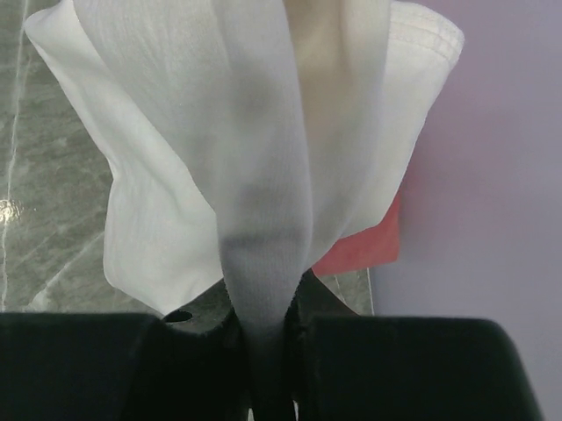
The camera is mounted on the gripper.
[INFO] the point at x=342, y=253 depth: 14.5 in
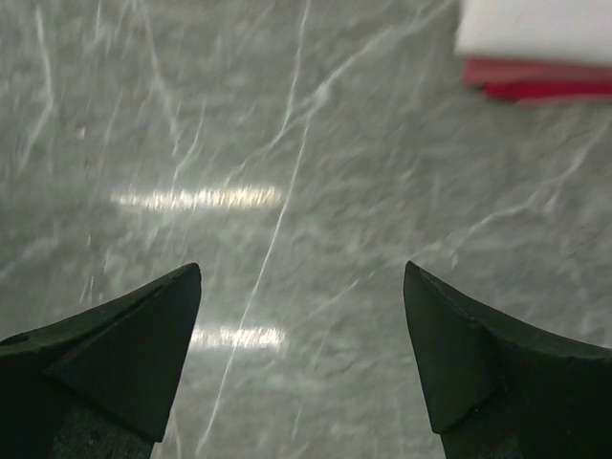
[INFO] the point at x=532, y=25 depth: 9.5 in
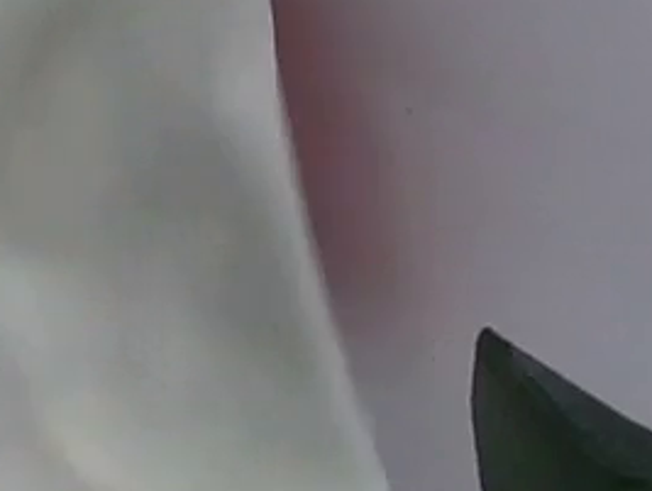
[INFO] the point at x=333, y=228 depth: 10.5 in
